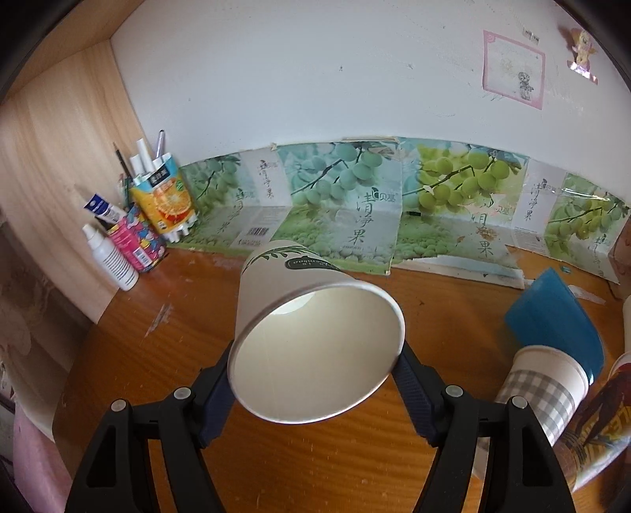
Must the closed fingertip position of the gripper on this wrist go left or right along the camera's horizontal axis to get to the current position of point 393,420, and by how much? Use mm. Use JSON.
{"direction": "right", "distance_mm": 53}

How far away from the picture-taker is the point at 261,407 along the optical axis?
0.085m

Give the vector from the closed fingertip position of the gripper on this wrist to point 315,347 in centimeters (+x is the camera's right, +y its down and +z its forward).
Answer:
(-0.3, -0.4, -1.5)

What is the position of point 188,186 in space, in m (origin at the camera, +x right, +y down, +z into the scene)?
(-0.249, -0.177, 0.387)

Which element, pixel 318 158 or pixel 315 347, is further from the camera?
pixel 318 158

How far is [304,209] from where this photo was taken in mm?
340

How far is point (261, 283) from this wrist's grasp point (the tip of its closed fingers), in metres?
0.057

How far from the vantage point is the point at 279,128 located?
259mm

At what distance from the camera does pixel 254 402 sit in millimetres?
84

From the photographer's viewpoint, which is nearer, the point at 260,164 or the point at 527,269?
the point at 527,269

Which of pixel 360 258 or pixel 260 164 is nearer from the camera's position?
pixel 360 258

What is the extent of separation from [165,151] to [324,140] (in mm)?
302

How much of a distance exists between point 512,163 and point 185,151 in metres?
0.470

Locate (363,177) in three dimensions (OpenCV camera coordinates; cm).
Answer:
(5.4, -12.6, 27.9)

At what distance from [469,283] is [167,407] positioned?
25.7cm

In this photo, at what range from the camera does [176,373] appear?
0.207 meters

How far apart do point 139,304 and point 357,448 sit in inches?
13.40

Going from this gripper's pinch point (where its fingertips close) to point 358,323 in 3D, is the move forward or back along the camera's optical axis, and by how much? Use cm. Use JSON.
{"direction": "back", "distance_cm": 2.2}

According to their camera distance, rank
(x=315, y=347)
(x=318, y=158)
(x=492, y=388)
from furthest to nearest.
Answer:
(x=318, y=158) → (x=492, y=388) → (x=315, y=347)

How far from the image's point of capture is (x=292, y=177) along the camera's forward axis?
314mm

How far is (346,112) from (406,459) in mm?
325

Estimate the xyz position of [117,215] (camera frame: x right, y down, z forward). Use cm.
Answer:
(-29.6, -9.4, 25.5)

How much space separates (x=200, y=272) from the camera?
0.988 feet

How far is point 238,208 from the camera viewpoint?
386 millimetres

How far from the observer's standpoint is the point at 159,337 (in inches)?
9.50

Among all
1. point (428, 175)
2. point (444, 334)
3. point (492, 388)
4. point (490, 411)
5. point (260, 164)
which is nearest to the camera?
point (490, 411)

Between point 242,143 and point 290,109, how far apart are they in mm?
92
